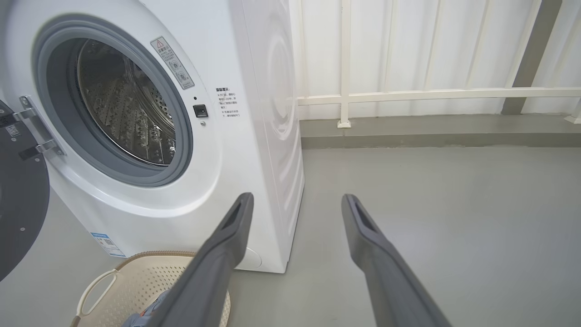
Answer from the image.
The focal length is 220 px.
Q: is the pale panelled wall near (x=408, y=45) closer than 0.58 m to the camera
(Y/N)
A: N
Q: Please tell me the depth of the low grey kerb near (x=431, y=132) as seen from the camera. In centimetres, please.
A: 103.6 cm
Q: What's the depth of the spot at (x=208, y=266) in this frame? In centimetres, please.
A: 6.6 cm
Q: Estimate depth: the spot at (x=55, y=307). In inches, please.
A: 22.6 in
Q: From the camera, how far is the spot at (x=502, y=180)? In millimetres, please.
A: 784 mm
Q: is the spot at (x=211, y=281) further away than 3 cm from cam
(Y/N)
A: Y
